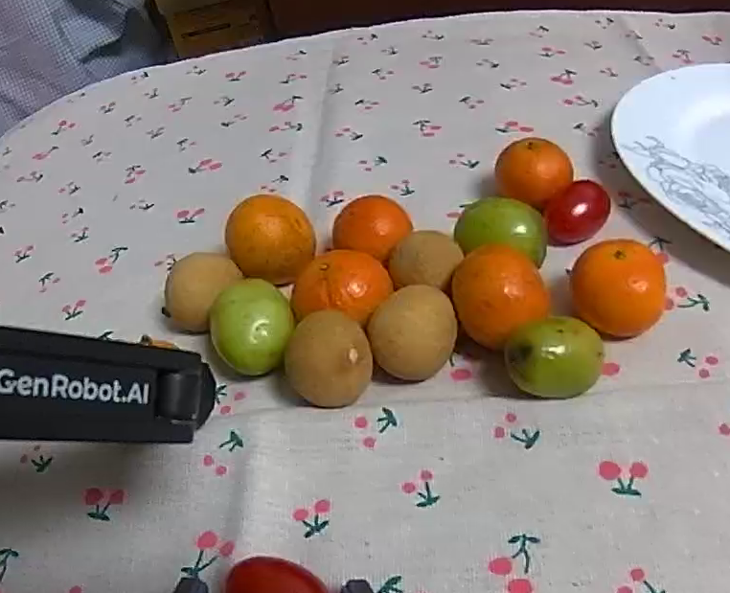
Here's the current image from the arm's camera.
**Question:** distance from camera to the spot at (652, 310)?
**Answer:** Roughly 21.1 centimetres.

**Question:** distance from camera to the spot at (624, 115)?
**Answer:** Roughly 30.8 centimetres.

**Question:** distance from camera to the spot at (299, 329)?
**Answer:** Roughly 21.0 centimetres.

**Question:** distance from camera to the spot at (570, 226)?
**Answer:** Roughly 25.4 centimetres.

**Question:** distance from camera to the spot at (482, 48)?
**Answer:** Roughly 40.7 centimetres.

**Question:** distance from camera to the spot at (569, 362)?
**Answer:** Roughly 19.2 centimetres.

